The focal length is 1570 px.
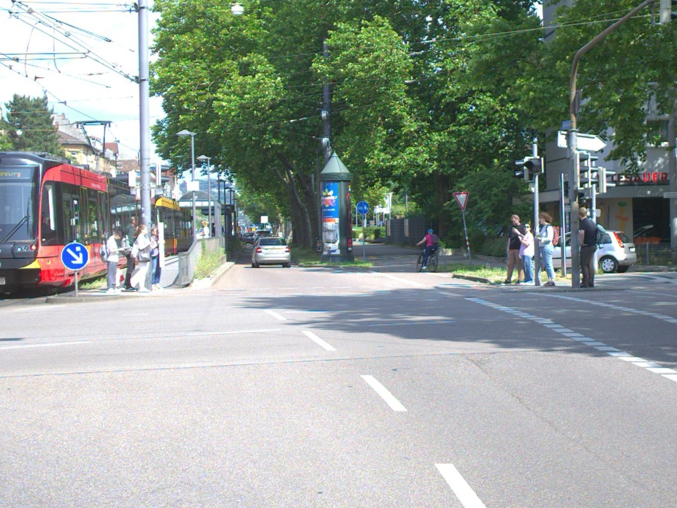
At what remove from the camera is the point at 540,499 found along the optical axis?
9.31 meters

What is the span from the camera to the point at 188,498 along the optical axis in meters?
9.34

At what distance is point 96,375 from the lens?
16.8m

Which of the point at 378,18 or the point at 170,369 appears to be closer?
the point at 170,369

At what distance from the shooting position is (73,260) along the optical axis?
33682mm

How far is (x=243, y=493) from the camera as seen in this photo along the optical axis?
30.9ft

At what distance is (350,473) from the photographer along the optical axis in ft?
33.9

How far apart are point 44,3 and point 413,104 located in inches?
1600

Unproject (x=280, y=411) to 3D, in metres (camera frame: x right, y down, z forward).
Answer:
(-0.51, 1.37, 13.74)

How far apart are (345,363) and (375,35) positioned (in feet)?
187

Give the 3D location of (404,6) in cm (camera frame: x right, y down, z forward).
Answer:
(330, -1230, 7843)

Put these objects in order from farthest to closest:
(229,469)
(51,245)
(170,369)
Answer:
(51,245)
(170,369)
(229,469)

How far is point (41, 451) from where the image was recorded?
1130cm

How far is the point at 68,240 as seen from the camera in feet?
111

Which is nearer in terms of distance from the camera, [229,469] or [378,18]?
[229,469]

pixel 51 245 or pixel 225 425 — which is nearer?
pixel 225 425

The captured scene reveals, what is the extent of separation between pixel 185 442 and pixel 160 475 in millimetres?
1484

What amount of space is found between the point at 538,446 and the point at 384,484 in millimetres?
2118

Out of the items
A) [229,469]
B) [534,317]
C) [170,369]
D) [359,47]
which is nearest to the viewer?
[229,469]

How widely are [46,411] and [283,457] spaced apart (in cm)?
342

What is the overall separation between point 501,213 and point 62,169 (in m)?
34.0

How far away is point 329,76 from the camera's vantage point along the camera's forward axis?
77083mm

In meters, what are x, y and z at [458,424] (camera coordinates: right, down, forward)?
(0.99, 1.39, 12.84)
